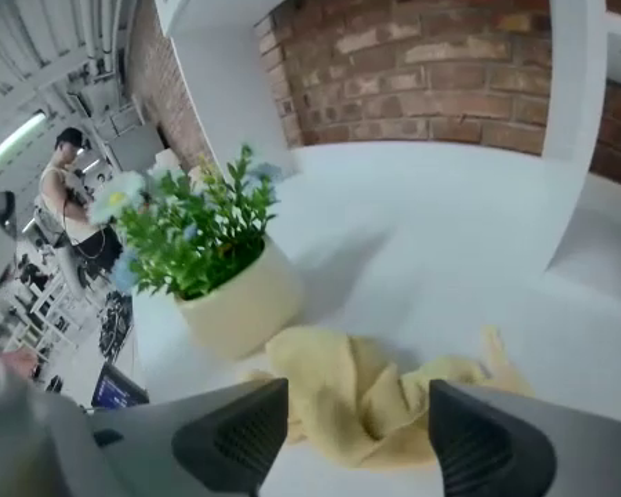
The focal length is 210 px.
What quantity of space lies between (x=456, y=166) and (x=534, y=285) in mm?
285

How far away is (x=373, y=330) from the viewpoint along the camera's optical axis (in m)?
0.183

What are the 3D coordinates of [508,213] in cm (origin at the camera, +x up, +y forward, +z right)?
(6.7, 23.8, 30.2)

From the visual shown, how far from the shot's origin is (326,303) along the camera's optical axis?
0.762ft

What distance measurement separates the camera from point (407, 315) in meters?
0.181

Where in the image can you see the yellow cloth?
[349,391]

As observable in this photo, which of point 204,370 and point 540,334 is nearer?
point 540,334

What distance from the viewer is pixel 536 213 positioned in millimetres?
211

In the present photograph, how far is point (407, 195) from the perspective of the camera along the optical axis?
1.181ft

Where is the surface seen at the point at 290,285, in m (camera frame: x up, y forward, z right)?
(-0.037, 0.214, -0.021)

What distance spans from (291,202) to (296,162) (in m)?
0.264

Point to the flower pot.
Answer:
[238, 311]

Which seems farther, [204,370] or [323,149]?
[323,149]

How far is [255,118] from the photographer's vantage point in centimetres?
60.2

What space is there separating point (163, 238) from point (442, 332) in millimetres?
260

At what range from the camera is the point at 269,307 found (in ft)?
0.647

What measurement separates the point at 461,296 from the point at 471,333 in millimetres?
44

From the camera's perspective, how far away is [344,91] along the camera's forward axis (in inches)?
20.11

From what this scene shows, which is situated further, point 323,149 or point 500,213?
point 323,149
